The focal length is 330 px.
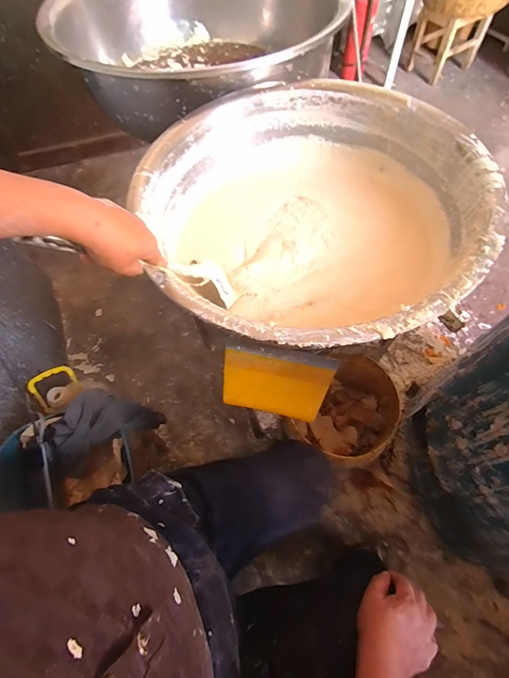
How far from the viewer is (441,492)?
0.750m

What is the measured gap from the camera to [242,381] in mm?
544

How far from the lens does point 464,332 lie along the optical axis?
1.177 meters

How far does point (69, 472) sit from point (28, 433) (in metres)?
0.115

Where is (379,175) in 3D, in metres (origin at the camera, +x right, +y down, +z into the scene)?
(0.257, -0.335, 0.686)

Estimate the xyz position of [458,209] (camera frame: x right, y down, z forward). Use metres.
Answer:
(0.337, -0.212, 0.548)

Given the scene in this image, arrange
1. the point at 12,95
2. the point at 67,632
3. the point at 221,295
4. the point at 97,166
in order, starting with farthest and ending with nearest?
the point at 97,166 > the point at 12,95 > the point at 221,295 > the point at 67,632

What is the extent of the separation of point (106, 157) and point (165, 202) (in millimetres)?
1479

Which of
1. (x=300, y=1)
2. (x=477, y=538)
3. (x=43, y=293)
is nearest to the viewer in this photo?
(x=477, y=538)

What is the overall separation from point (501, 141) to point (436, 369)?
4.818 ft

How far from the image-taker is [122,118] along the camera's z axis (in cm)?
74.5

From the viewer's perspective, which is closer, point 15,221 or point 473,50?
point 15,221

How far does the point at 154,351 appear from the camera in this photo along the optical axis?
1.183 m

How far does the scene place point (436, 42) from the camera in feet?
6.443

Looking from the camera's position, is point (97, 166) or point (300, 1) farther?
point (97, 166)

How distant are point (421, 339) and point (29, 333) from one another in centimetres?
127.8

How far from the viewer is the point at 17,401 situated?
0.778 metres

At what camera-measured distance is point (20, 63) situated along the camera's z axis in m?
1.400

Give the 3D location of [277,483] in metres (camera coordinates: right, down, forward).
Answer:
(0.037, 0.232, 0.516)

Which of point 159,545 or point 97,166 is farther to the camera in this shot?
point 97,166

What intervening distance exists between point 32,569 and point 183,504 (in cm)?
29.1

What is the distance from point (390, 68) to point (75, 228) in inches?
90.94

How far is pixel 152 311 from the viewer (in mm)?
1278
